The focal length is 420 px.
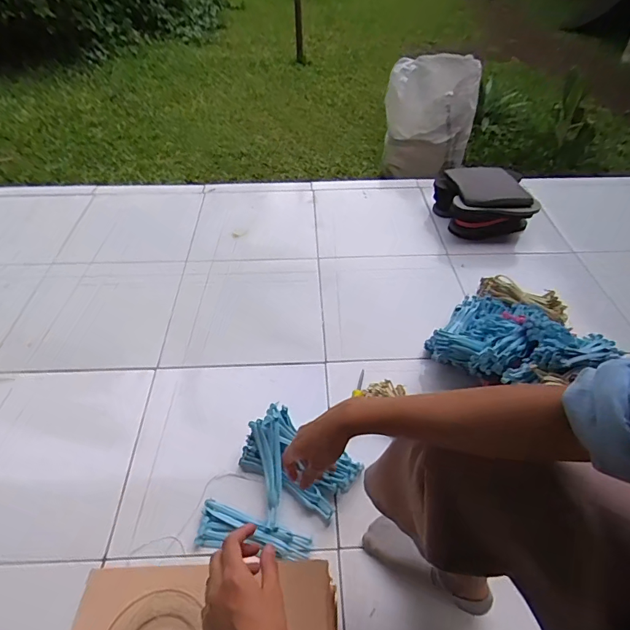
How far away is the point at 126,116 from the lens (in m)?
2.336

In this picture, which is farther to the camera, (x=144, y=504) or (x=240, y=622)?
(x=144, y=504)

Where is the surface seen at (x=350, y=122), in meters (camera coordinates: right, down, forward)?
(0.207, -1.128, 2.459)

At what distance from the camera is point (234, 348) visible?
147.8cm

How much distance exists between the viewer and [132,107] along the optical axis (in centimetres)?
240.8

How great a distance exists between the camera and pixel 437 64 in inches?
62.28

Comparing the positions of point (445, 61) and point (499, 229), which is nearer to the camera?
point (499, 229)

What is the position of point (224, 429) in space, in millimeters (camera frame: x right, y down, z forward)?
(-199, 252, 922)

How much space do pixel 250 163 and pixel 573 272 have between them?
148.6cm

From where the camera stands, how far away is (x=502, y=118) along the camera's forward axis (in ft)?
6.882

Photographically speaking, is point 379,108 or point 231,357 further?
point 379,108

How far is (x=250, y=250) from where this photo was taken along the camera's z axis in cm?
130.4

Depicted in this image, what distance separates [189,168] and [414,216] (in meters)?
1.225

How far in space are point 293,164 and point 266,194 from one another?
28.51 inches

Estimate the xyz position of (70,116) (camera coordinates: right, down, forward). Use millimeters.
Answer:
(-1335, -1083, 2295)

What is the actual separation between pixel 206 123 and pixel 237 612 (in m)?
2.533

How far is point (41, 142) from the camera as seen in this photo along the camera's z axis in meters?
2.115

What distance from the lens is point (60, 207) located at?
53.38 inches

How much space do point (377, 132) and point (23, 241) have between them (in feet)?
5.927

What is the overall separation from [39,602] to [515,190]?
1.426m

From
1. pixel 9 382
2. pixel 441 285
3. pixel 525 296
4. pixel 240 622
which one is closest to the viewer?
pixel 240 622

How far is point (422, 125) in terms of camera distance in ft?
5.375

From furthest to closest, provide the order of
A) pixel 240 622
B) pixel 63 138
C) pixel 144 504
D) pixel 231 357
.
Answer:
1. pixel 63 138
2. pixel 231 357
3. pixel 144 504
4. pixel 240 622
